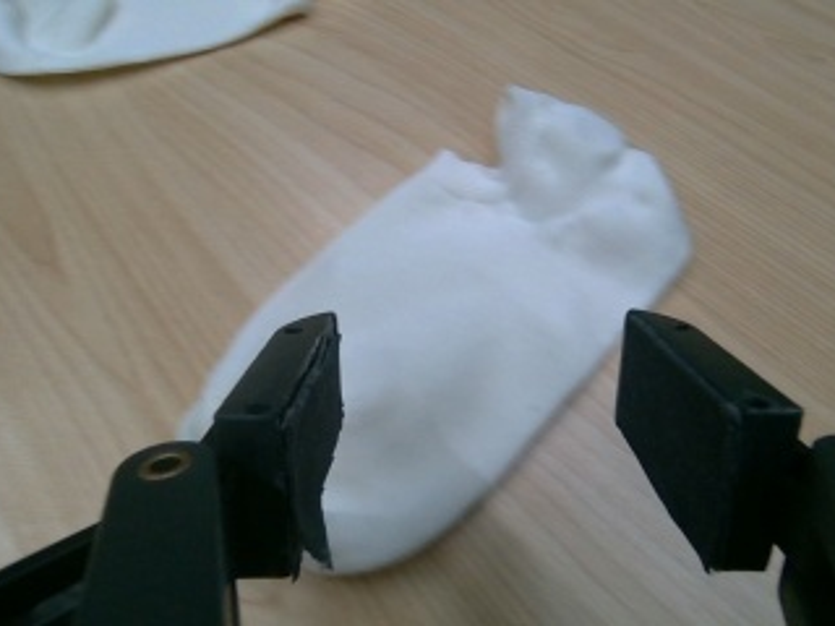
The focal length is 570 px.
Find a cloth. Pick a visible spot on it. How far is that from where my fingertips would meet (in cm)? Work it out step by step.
Where the fingertips would meet: at (479, 345), depth ≈ 11.2 cm
Cloth: at (486, 275), depth ≈ 17.5 cm
Ahead = object depth - fingertip depth = 17.5 - 11.2 = 6.3 cm
Right of the fingertips ≈ 0.7 cm
Down from the fingertips ≈ -1.8 cm
Total distance = sqrt(ahead^2 + right^2 + down^2) = sqrt(6.3^2 + 0.7^2 + (-1.8)^2) = 6.6 cm
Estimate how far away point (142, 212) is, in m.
0.181
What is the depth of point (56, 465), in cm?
13.7
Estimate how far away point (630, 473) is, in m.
0.145
